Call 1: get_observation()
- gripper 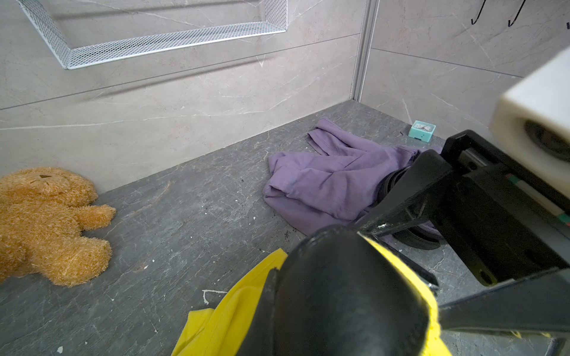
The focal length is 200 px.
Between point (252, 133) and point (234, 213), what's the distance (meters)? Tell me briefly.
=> It's about 0.332 m.
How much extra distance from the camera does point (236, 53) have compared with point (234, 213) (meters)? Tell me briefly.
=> 0.106 m farther.
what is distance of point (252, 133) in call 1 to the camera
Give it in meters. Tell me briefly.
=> About 0.706 m from the camera.
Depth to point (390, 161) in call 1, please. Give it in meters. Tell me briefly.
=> Around 0.459 m.
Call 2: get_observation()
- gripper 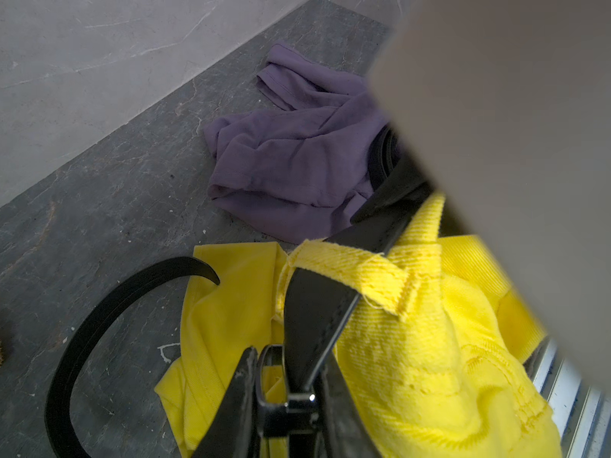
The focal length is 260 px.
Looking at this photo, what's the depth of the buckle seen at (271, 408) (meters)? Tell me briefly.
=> Looks like 0.073 m.
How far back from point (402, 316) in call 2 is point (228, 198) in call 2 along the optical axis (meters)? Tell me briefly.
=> 0.301 m behind.
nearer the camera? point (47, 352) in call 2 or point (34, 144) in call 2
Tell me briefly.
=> The closer one is point (47, 352) in call 2.
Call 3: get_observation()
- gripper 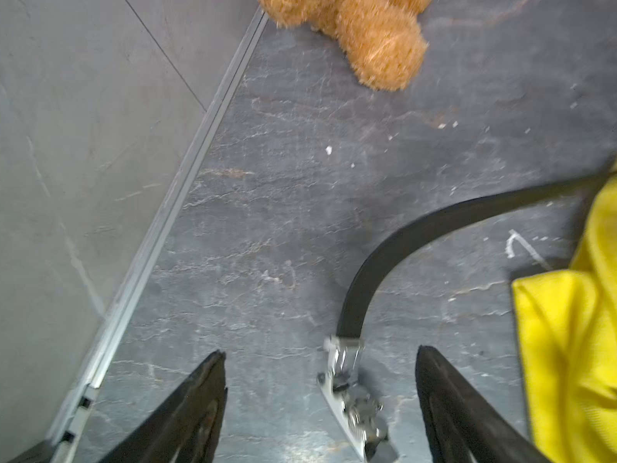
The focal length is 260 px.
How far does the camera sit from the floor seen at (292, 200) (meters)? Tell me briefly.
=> Looks like 0.292 m.
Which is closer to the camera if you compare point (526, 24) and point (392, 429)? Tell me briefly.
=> Closer: point (392, 429)
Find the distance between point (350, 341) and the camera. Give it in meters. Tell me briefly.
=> Looks like 0.218 m.
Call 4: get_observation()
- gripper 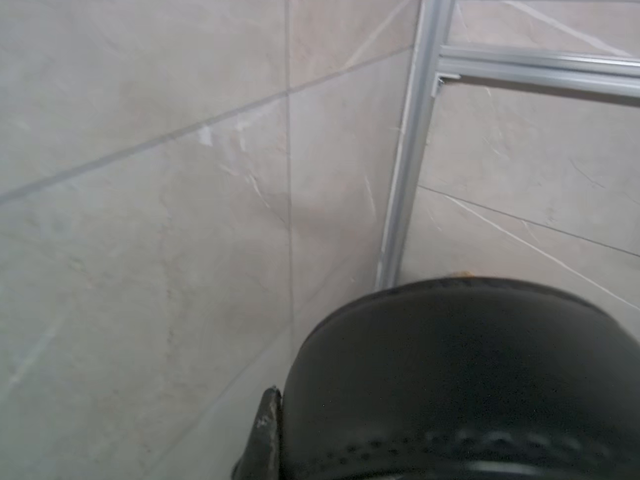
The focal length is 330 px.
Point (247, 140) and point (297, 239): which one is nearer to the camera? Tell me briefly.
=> Point (247, 140).
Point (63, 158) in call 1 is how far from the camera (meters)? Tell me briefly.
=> Close to 0.456 m.
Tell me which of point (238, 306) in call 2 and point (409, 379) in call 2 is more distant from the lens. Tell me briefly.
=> Point (238, 306) in call 2 lies farther out.
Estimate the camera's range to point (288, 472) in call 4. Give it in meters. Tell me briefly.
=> It's about 0.065 m away.
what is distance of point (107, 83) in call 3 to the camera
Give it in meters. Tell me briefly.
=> Roughly 0.277 m from the viewpoint.
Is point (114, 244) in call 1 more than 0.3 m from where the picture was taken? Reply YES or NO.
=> YES.
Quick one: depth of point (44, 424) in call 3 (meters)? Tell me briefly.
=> 0.308 m from the camera.
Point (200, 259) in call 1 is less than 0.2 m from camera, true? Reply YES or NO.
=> NO.
